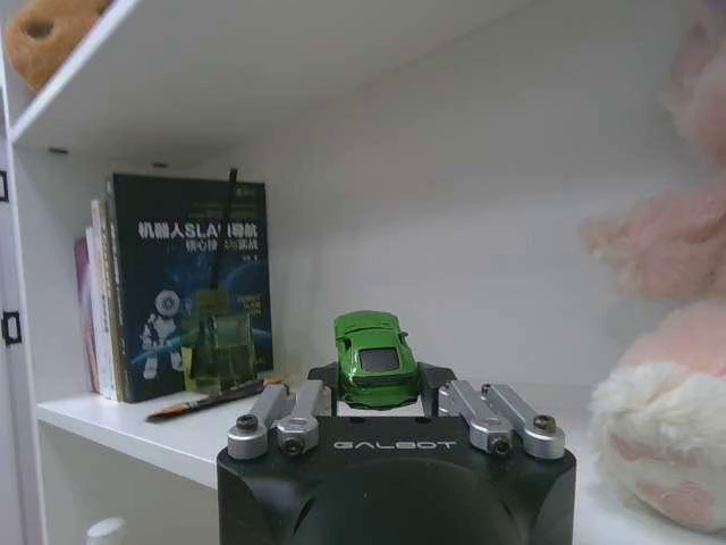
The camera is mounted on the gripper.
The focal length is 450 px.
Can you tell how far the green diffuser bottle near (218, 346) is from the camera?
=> 46.4 centimeters.
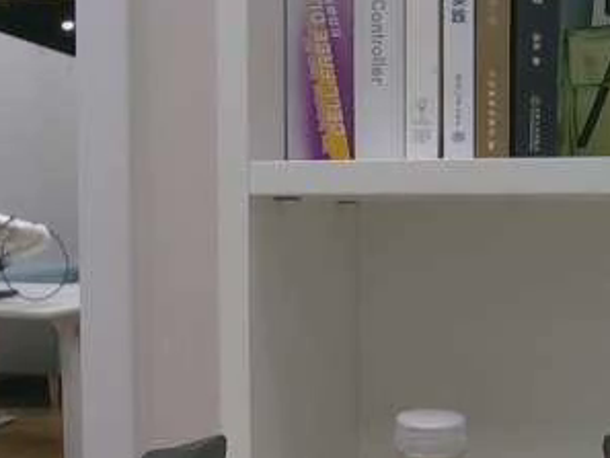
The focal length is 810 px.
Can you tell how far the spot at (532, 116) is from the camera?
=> 43.7 centimeters.
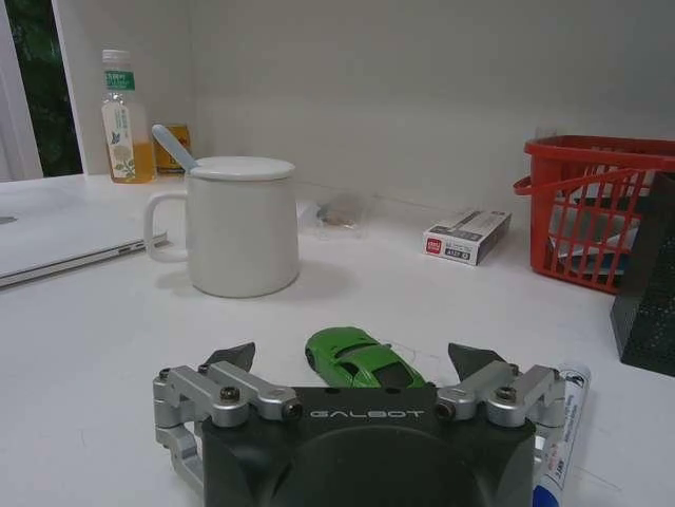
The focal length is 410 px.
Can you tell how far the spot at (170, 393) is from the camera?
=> 15.7 centimeters.
